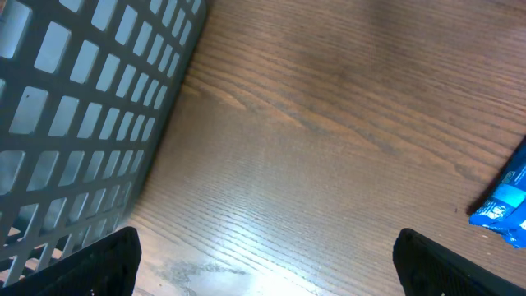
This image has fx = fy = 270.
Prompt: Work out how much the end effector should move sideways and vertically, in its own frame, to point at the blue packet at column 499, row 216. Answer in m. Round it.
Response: right 0.24 m / down 0.11 m

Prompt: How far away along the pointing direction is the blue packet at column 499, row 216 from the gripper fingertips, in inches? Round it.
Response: 5 in

